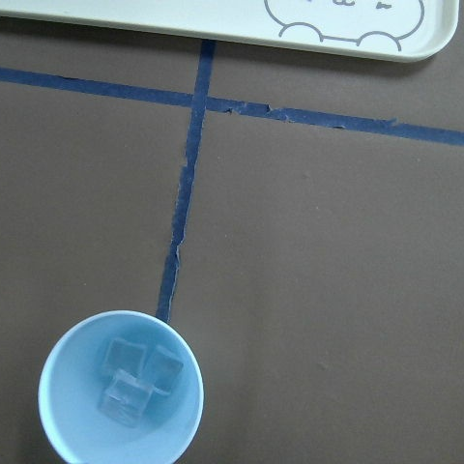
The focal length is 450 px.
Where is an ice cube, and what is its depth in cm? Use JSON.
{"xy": [127, 395], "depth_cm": 27.9}
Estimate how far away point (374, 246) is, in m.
0.29
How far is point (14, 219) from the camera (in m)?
0.30
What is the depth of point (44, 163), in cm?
30.8
